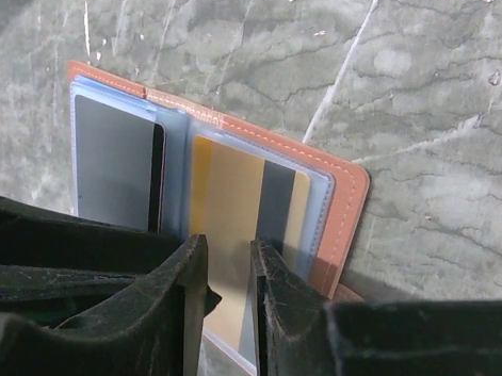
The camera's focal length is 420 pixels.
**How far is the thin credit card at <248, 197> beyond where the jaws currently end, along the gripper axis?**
14 millimetres

